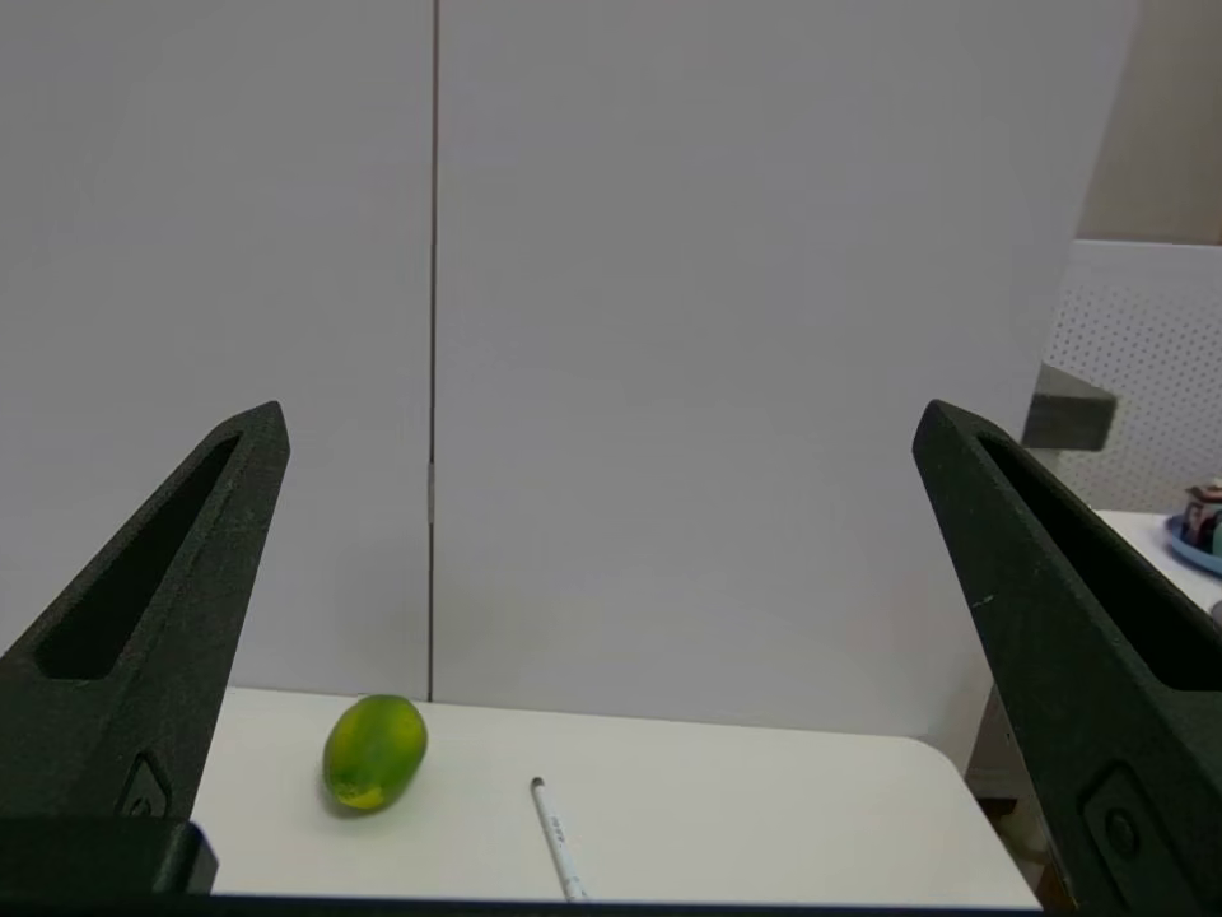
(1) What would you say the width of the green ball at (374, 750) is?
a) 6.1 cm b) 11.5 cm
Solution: a)
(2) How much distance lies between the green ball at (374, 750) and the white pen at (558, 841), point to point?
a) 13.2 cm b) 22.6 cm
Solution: a)
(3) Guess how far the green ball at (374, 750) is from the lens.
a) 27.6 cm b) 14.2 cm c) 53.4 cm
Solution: c)
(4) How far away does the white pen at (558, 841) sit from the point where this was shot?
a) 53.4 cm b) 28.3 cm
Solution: a)
